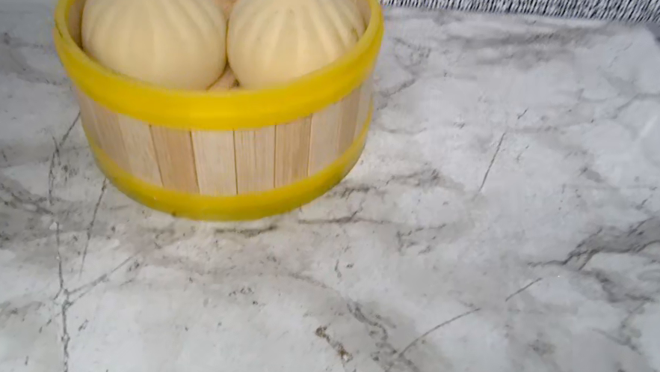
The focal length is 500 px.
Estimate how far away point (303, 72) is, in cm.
23.8
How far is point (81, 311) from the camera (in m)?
0.21
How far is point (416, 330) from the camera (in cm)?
20.9
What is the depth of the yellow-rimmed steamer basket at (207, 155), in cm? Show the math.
True size ~ 13.1 cm
Opposite edges: (69, 75), (370, 75)
Size in pixels = 370 - 69 = 301 px
Depth = focal length * true size / size in pixels = 500 * 13.1 / 301 = 21.8 cm
